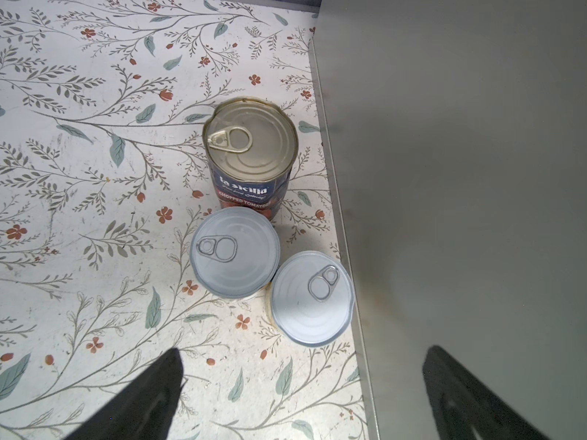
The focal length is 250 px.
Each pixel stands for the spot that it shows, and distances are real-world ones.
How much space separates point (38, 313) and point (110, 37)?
1.042ft

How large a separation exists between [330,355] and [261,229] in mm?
145

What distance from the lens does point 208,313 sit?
0.821ft

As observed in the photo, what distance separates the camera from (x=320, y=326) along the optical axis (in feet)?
0.677

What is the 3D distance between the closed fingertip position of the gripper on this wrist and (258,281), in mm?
121

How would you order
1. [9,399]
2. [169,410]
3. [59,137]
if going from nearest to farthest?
[169,410], [9,399], [59,137]

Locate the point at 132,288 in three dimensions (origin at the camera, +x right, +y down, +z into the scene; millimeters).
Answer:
(-156, 62, 246)

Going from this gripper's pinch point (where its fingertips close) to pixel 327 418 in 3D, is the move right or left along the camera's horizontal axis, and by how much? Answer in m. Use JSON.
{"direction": "right", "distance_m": 0.030}

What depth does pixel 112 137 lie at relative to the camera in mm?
290

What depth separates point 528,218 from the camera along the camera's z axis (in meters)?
0.106

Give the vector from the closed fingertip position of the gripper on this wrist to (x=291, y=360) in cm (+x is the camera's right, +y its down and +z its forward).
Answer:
(-0.4, 8.1, 15.5)

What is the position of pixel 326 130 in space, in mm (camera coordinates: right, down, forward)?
(44, -111, 327)

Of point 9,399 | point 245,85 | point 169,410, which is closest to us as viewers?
point 169,410

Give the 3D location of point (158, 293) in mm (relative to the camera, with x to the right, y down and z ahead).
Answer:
(-133, 68, 249)

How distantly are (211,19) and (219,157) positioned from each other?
0.303 meters

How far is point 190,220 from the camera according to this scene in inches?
10.84

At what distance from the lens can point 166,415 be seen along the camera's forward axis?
0.280 feet

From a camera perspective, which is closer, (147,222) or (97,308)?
(97,308)

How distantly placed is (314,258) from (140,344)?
0.581ft

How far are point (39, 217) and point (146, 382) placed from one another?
274mm

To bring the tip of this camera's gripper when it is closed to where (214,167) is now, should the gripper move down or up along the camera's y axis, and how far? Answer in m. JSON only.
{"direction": "up", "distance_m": 0.088}

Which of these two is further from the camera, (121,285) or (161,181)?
(161,181)

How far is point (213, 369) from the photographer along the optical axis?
23.6 cm

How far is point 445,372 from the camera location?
0.261 ft

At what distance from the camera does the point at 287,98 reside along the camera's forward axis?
35.1 centimetres

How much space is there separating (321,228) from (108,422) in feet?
0.826

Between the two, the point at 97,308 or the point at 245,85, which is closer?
the point at 97,308
